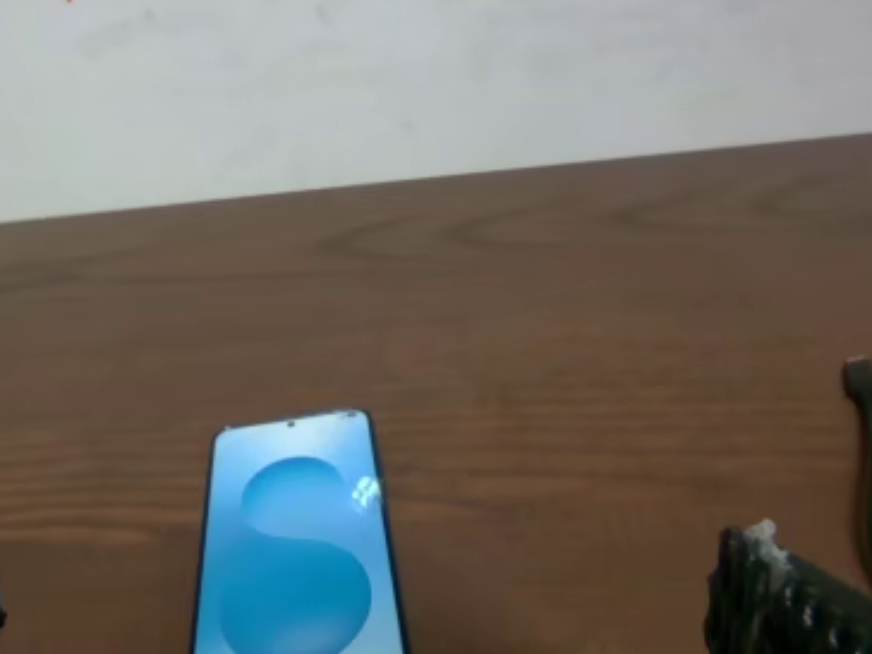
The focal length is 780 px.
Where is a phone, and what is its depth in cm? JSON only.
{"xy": [300, 650], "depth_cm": 26.3}
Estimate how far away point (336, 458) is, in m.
0.340
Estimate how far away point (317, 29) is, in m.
0.559
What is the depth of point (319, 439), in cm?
35.2
